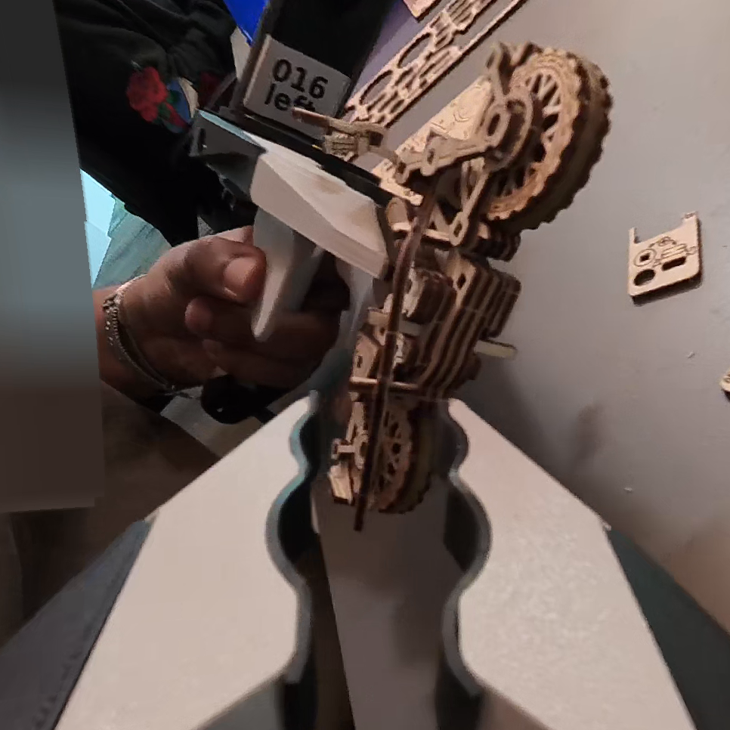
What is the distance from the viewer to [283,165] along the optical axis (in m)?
0.19

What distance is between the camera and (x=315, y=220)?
0.18m

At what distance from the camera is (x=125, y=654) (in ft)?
0.23

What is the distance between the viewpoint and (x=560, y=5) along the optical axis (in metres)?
0.37

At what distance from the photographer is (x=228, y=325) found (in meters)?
0.25

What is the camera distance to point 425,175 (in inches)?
6.25

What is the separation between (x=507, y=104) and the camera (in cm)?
13.1

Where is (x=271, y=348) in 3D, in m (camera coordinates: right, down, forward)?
(-0.039, -0.004, 0.259)

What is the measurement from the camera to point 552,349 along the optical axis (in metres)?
0.22

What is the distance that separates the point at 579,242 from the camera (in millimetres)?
242
